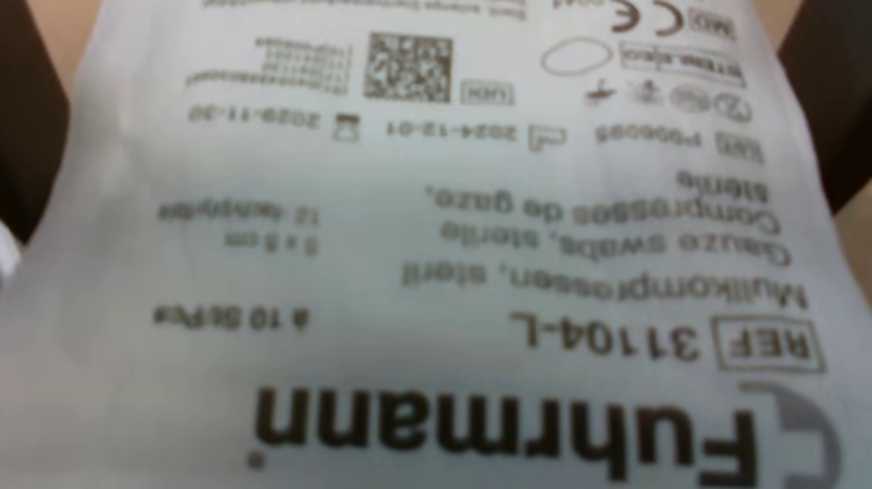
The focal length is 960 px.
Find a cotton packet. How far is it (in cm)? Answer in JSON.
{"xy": [419, 297], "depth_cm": 7.5}
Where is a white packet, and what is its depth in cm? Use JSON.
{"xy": [388, 297], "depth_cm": 7.5}
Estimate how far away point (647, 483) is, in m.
0.068
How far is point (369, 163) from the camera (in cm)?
8.4
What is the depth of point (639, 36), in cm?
9.4
